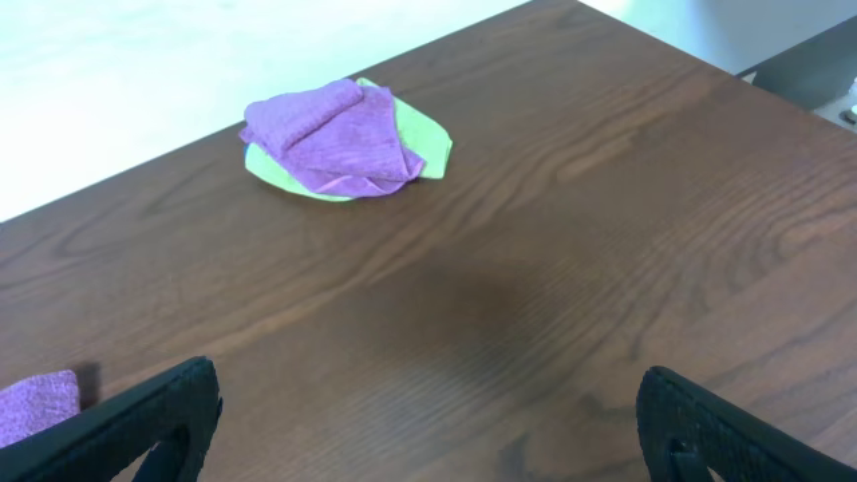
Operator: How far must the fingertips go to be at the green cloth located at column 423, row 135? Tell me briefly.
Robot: About 418mm from the green cloth located at column 423, row 135.
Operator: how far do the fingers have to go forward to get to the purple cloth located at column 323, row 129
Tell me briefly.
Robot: I'd say 387mm.
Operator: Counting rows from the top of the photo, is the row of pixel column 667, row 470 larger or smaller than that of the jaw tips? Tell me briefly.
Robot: The row number is larger for pixel column 667, row 470.
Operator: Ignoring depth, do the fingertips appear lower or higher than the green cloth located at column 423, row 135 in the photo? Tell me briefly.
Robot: The fingertips are lower in the photo.
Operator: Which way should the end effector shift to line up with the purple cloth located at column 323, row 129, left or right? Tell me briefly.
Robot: Left, no doubt.
